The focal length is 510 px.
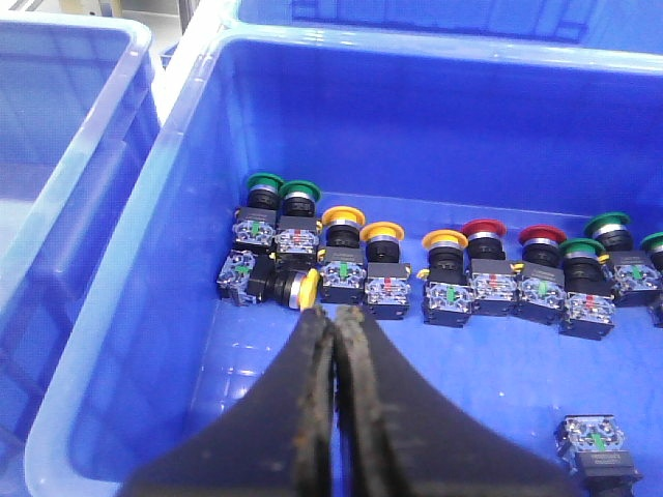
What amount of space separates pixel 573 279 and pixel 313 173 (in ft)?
0.785

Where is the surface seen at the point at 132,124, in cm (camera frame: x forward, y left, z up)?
(35.1, 13.8, 6.9)

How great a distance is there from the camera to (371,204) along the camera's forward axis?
48.5 cm

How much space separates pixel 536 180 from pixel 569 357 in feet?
0.509

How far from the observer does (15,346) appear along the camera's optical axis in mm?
248

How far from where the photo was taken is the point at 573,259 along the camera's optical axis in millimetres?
424

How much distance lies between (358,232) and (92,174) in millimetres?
212

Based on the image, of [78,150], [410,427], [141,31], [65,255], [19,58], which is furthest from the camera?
[19,58]

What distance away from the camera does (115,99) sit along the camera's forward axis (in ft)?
1.077

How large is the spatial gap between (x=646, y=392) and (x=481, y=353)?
0.399 feet

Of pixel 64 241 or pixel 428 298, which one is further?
pixel 428 298

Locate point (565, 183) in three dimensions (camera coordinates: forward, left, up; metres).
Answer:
(0.458, -0.208, 0.037)

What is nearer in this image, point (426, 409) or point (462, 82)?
point (426, 409)

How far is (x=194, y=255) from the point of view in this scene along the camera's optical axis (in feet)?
1.124

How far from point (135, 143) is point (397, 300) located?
0.223 m

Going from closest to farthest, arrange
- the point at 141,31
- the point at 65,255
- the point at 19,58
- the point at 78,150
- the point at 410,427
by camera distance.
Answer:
the point at 410,427, the point at 65,255, the point at 78,150, the point at 141,31, the point at 19,58

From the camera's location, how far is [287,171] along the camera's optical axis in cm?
47.2

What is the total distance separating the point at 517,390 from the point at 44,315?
12.56 inches

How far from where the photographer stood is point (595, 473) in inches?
12.41

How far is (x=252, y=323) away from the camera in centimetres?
40.2

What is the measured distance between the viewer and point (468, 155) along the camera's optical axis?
0.441m

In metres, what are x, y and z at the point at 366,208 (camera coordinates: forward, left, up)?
(0.483, -0.032, 0.016)

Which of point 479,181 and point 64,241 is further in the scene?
point 479,181
